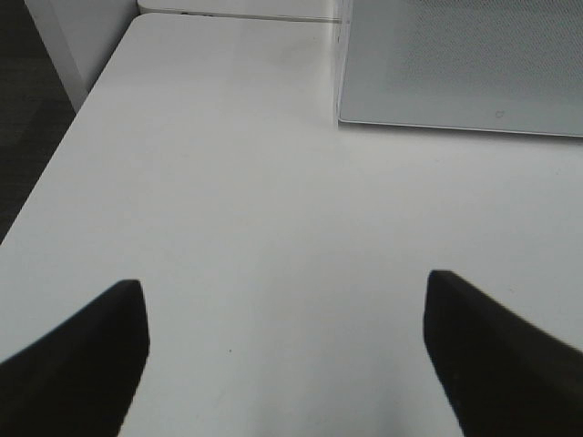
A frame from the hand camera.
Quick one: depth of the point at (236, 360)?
368 mm
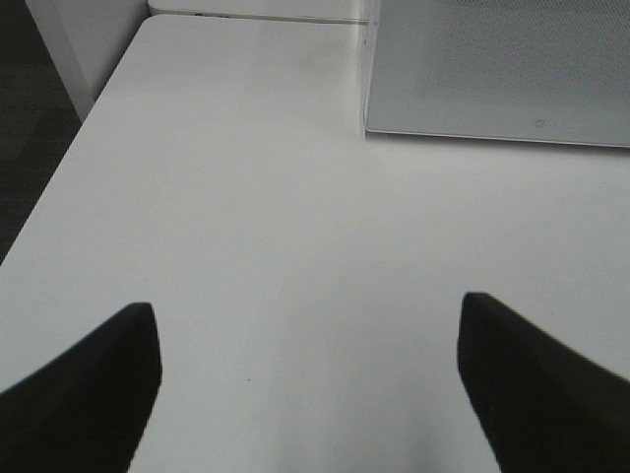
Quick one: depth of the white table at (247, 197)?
476 mm
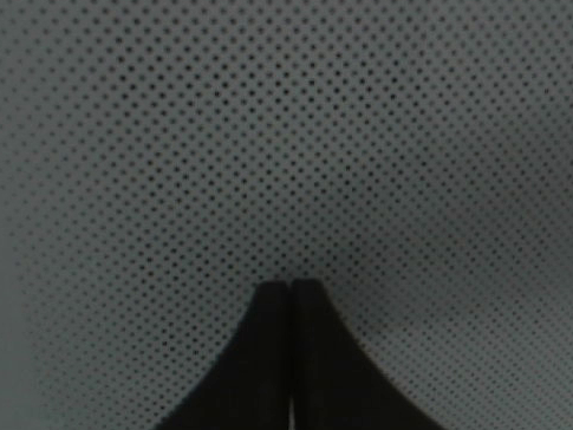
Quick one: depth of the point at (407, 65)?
113 mm
